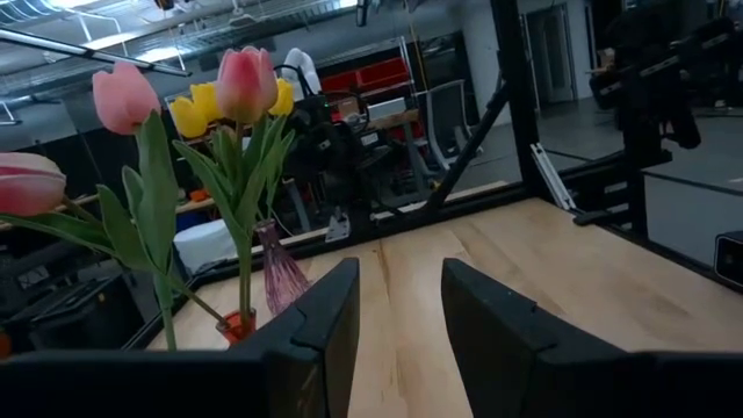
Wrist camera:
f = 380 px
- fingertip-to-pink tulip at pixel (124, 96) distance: 21 cm
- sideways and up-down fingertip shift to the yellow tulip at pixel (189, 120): left 23 cm, then up 1 cm
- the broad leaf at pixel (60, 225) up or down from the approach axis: down
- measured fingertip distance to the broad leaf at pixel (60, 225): 23 cm
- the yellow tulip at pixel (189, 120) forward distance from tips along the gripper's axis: 35 cm
